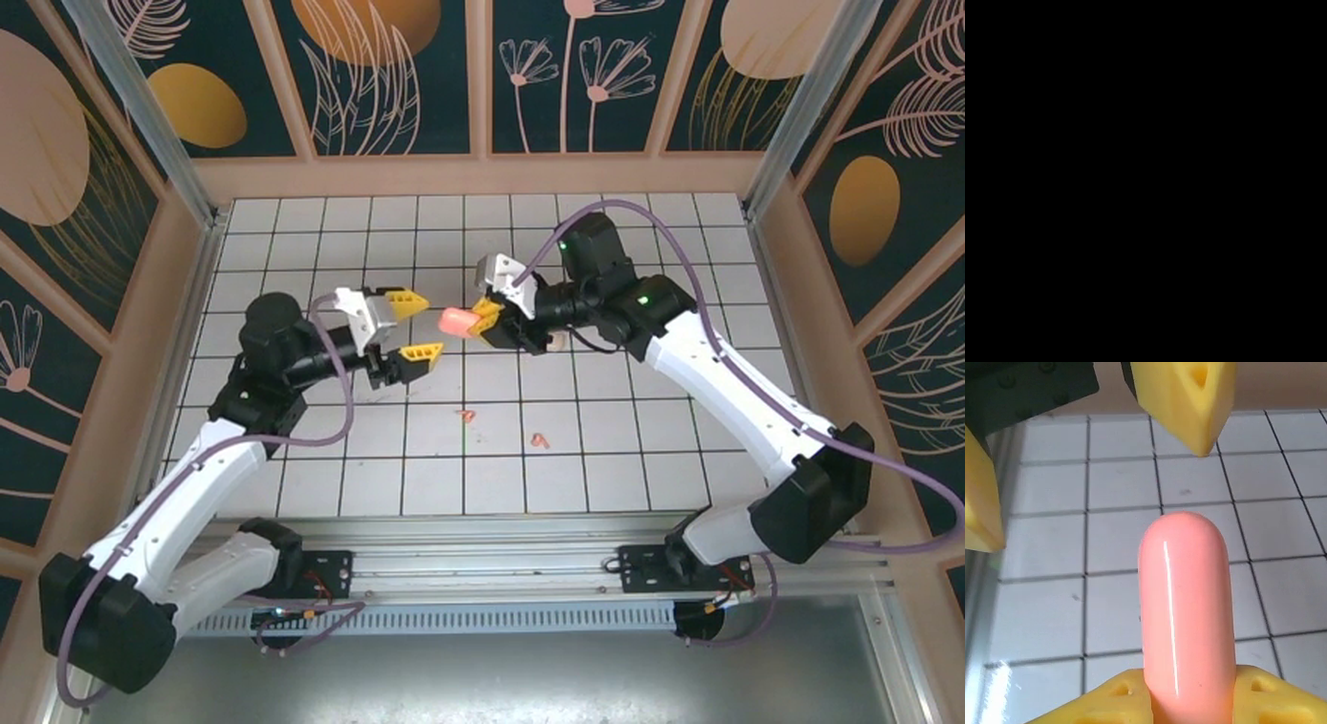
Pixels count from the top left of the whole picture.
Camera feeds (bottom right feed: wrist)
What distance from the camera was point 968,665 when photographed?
1.294 feet

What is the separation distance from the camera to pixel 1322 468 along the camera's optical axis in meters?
0.556

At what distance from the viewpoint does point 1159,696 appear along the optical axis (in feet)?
0.254

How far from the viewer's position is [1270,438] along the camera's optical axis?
598 millimetres

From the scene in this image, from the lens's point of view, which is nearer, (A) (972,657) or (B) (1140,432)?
(A) (972,657)

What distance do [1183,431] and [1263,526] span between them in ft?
1.339

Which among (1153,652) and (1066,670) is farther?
(1066,670)

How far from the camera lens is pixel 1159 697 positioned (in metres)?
0.077

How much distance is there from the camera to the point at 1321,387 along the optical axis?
69.2cm

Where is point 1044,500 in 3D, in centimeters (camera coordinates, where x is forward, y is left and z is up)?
(52.8, 13.6, 5.8)

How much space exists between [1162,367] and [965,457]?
57 millimetres

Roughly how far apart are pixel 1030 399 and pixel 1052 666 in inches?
11.89

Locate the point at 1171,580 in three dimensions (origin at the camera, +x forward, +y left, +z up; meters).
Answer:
(0.081, -0.006, -0.008)

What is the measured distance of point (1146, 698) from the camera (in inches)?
2.95

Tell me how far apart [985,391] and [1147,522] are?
0.361 metres

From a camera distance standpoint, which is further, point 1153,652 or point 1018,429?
point 1018,429

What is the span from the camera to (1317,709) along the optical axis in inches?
2.57
